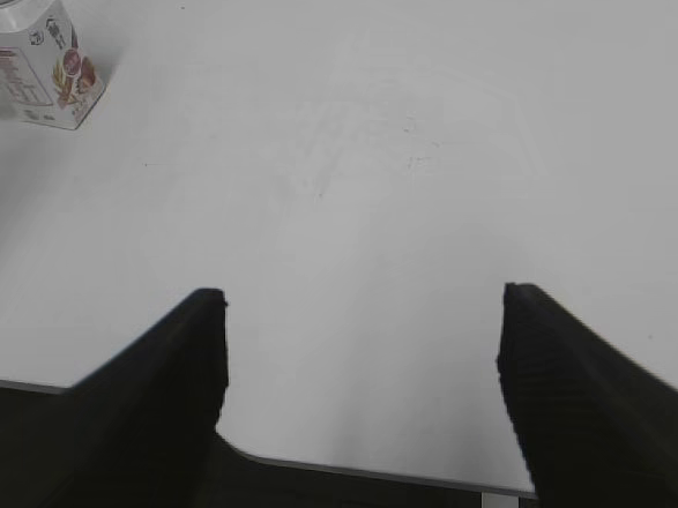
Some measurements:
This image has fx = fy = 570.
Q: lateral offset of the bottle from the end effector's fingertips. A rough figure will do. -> Should be 0.22 meters to the left.
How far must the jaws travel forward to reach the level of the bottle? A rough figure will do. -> It's 0.31 meters.
